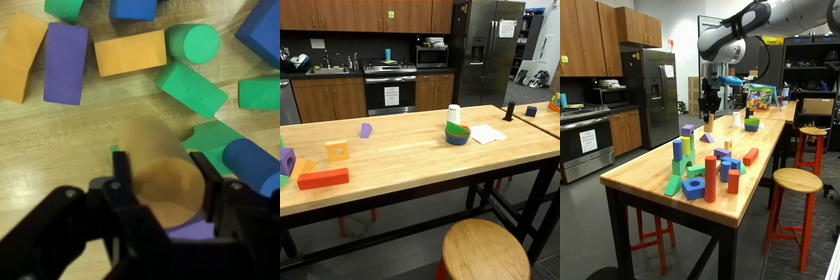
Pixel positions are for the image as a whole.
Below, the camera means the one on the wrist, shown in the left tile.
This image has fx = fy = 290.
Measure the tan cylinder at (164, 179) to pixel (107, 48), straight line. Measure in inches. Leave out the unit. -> 8.3
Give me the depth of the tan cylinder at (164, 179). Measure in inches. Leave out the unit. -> 5.4
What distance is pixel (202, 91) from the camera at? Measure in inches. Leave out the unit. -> 13.6
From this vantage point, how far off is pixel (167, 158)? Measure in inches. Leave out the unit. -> 5.3
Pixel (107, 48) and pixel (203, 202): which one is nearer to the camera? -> pixel (203, 202)
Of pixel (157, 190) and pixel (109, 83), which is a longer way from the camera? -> pixel (109, 83)
